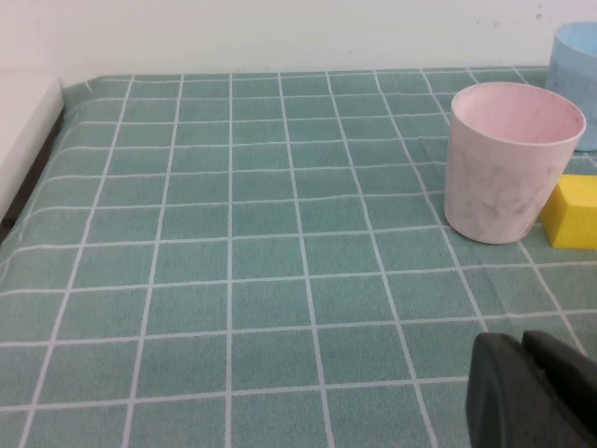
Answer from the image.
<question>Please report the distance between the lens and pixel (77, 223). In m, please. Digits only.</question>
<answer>0.398</answer>
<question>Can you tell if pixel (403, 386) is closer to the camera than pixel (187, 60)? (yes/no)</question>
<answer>yes</answer>
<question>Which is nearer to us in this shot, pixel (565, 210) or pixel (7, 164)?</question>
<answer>pixel (565, 210)</answer>
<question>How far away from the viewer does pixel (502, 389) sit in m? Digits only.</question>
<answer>0.090</answer>
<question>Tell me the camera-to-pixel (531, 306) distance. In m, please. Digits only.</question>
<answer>0.342</answer>
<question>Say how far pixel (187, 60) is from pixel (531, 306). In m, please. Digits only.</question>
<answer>0.419</answer>
